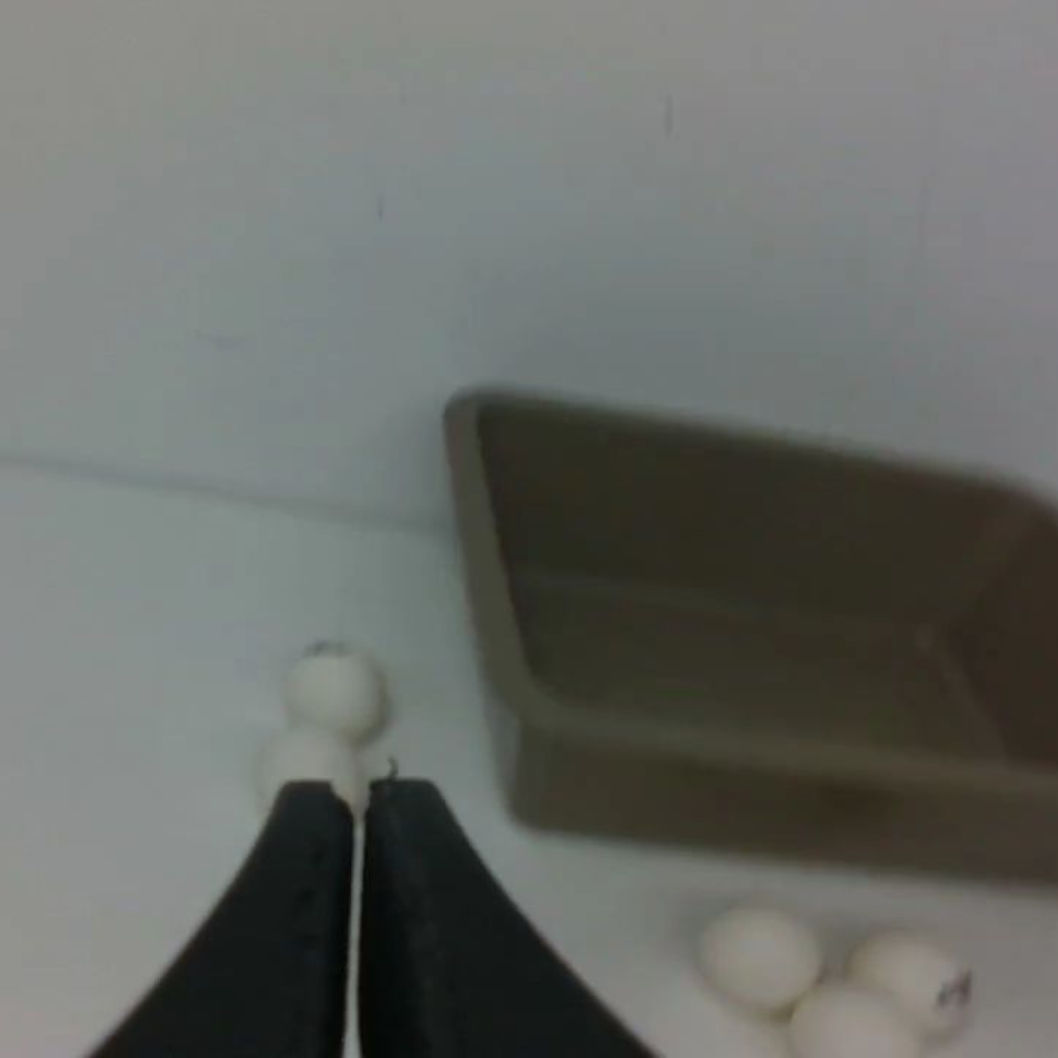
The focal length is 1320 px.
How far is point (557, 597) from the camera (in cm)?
63.1
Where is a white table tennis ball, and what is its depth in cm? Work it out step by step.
Location: (761, 952)
Endpoints: (722, 994), (797, 919)
Apparent span = sqrt((797 - 722)^2 + (994 - 919)^2) = 106 px
Actual span: about 3.7 cm
Distance = focal length * actual span / apparent span = 1320 * 3.7 / 106 = 46.1 cm
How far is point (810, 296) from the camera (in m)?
0.57
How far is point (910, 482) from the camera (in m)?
0.60
